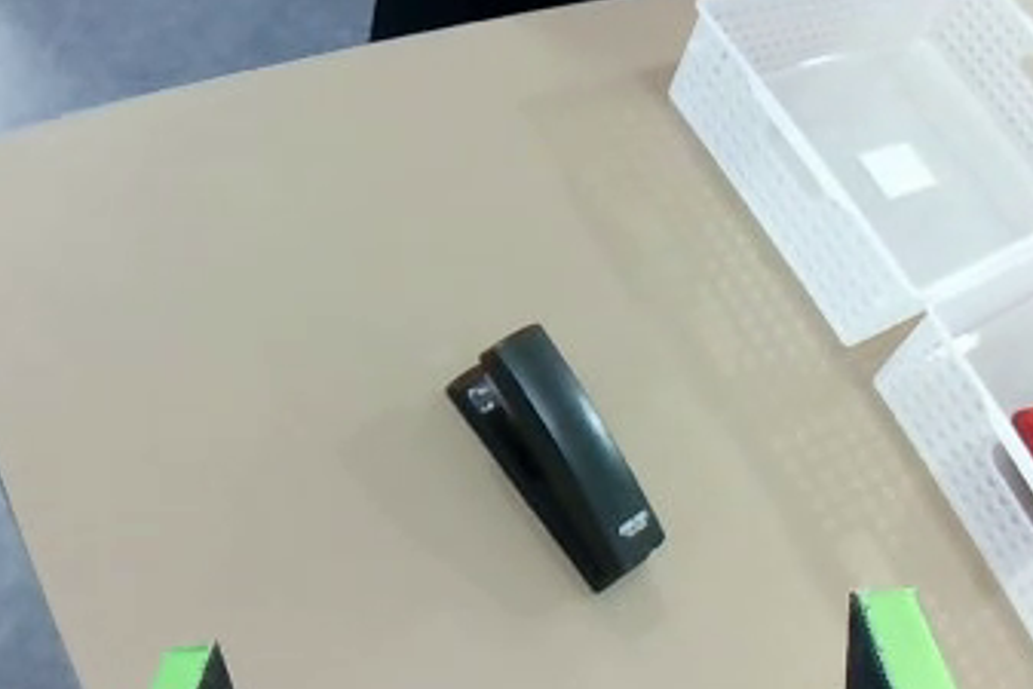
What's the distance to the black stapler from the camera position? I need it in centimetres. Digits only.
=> 47.1
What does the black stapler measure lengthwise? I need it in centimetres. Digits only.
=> 11.2
